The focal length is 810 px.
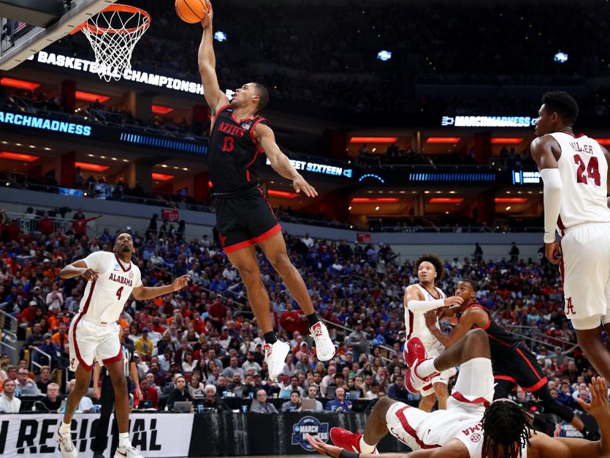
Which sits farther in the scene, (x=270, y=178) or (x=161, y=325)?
(x=270, y=178)

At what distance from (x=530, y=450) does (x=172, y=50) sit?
118 ft

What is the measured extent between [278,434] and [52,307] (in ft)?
23.7

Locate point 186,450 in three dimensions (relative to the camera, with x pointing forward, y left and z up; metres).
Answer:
(12.75, 1.87, -3.49)

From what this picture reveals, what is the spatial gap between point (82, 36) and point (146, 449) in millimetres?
24991

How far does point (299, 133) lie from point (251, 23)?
23.3 ft

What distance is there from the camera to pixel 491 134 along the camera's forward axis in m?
45.3

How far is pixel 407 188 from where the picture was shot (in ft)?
145

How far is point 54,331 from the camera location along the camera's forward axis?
1722 cm

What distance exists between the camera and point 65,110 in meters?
33.9

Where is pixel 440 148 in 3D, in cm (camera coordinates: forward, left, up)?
(4840, -812, 481)

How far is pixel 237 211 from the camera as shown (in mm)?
7584

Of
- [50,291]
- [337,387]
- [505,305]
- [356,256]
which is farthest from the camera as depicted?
[356,256]

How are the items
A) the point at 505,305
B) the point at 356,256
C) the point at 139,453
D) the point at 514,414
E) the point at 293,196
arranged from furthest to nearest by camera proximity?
the point at 293,196
the point at 356,256
the point at 505,305
the point at 139,453
the point at 514,414

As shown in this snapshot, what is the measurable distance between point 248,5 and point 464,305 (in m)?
40.0

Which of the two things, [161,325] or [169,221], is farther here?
[169,221]

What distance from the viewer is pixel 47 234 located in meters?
26.1

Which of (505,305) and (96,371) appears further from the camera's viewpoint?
(505,305)

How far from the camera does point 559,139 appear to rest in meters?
6.08

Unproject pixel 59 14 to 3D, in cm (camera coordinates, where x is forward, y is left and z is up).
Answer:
(876, 266, 232)

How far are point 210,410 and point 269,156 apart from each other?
795 centimetres

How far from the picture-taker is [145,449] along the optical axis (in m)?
12.3

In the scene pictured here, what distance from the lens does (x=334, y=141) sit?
145 ft
